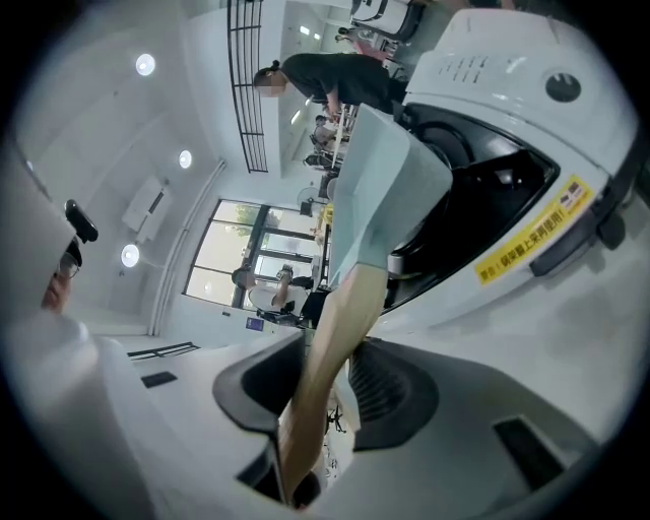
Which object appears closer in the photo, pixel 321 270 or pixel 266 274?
pixel 321 270

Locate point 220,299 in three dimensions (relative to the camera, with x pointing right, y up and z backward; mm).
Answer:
(-3128, -1273, -3955)

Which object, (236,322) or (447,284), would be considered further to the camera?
(236,322)

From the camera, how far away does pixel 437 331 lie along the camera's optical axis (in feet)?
0.546

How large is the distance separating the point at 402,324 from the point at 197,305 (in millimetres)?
5307

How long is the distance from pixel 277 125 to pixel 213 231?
154.55 inches

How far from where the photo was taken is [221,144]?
12.801 feet

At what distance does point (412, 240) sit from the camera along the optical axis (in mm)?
139

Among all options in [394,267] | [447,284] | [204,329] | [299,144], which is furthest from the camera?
[299,144]

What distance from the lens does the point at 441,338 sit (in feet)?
0.515

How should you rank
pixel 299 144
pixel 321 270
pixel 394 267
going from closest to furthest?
1. pixel 394 267
2. pixel 321 270
3. pixel 299 144

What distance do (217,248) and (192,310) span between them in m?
2.077

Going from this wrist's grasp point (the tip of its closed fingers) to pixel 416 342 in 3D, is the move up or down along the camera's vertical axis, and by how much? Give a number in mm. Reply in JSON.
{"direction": "down", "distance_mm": 80}

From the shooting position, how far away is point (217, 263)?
425.4 centimetres

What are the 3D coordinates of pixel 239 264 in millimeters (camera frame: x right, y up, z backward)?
(-2697, -255, -4385)

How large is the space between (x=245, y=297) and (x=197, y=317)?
5.167 ft

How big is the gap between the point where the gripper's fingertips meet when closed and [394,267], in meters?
0.115

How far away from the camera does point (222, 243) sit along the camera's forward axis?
4.482 m

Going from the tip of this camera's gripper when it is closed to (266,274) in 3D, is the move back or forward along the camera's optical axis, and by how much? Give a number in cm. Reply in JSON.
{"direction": "forward", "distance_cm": 439.7}

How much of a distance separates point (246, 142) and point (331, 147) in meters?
3.300

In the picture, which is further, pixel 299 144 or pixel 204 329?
pixel 299 144

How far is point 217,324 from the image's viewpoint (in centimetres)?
355.1

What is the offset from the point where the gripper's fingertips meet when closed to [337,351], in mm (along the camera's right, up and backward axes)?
(13, 0, 30)

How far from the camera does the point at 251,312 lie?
3869mm

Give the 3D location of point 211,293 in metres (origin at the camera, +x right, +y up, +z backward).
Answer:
(-3.452, -1.109, -3.942)

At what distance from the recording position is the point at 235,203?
5.002m

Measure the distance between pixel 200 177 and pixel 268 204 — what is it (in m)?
2.667
